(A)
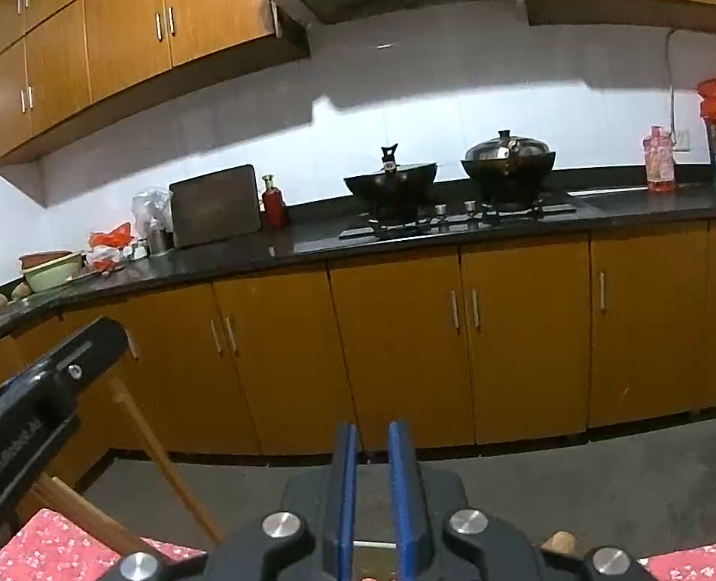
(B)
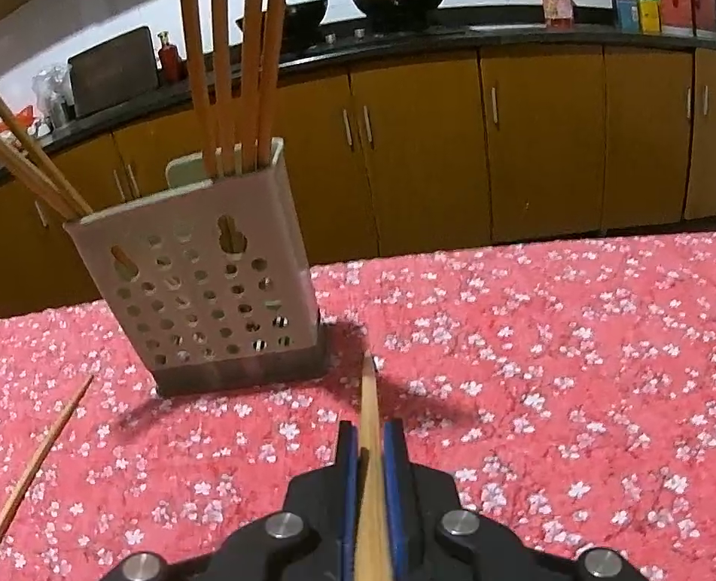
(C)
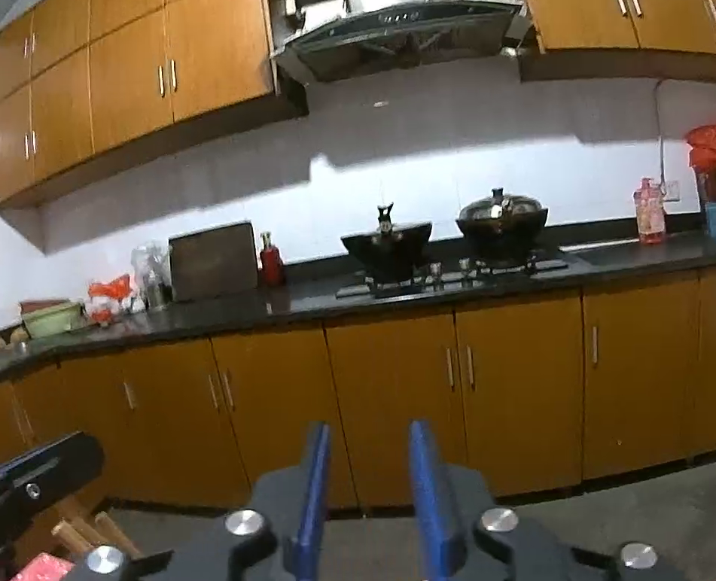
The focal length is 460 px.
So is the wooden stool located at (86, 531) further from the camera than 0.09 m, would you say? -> yes
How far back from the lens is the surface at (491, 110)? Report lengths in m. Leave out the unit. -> 1.7
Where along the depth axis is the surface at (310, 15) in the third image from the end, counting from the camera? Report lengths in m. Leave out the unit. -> 1.5
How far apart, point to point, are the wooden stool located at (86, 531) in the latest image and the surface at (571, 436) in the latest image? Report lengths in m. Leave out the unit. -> 1.4
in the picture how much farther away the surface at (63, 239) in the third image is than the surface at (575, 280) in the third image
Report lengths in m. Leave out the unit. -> 0.9
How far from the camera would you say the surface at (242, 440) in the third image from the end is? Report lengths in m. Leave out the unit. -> 1.6
